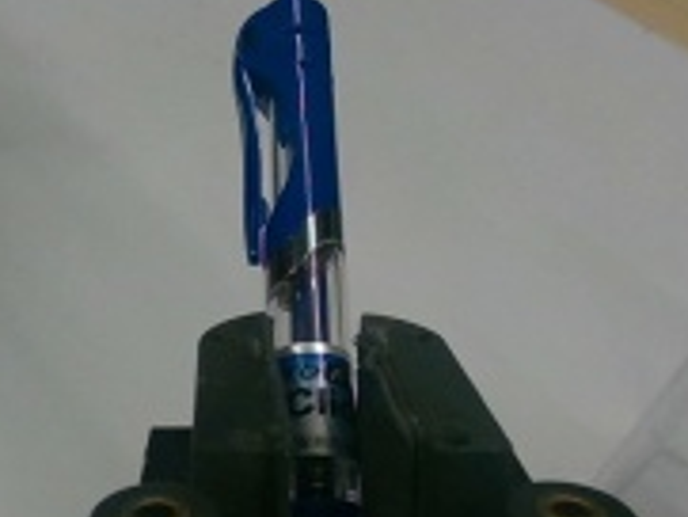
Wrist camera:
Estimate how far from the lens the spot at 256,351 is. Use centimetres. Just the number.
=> 9.2
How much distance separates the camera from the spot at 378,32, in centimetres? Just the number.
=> 35.9
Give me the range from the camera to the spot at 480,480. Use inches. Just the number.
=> 2.9
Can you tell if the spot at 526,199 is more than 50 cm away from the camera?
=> No
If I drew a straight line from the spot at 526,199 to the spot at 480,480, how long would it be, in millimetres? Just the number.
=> 231
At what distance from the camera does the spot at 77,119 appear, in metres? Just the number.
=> 0.291
